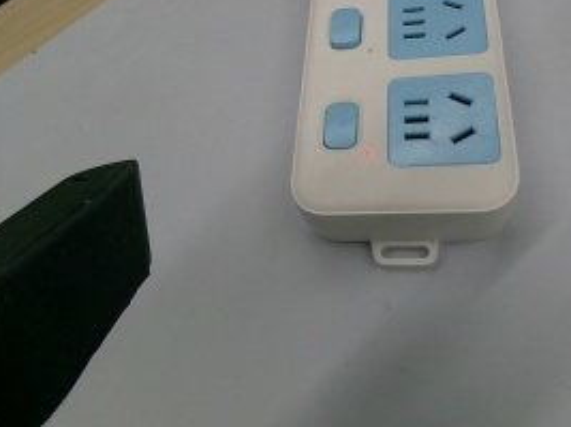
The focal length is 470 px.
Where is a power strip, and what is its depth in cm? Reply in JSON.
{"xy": [407, 169], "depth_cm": 14.4}
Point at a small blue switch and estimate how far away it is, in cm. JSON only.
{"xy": [341, 114], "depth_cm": 15.9}
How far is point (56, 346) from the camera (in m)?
0.066
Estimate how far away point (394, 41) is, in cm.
16.8
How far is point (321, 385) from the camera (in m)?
0.147
